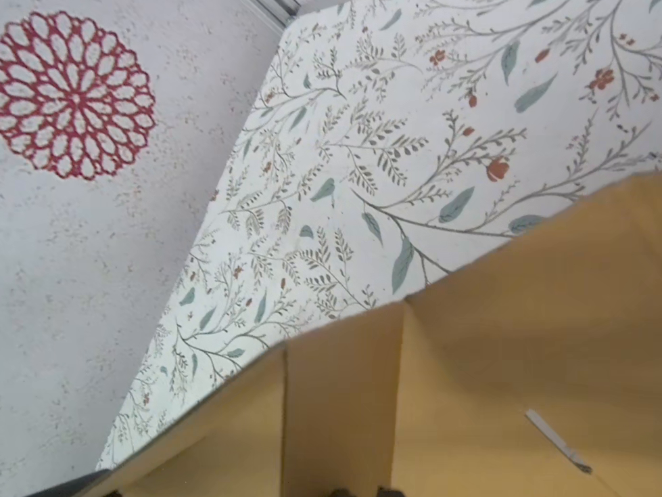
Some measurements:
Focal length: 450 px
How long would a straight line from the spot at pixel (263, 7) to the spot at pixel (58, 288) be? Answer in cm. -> Approximately 43.2 centimeters
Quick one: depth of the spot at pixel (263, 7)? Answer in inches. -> Approximately 25.4 inches
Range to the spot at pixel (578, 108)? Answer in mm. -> Approximately 262 millimeters
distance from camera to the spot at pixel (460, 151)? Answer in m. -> Approximately 0.319 meters
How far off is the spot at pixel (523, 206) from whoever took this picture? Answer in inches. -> Approximately 10.5 inches
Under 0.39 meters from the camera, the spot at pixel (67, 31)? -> No
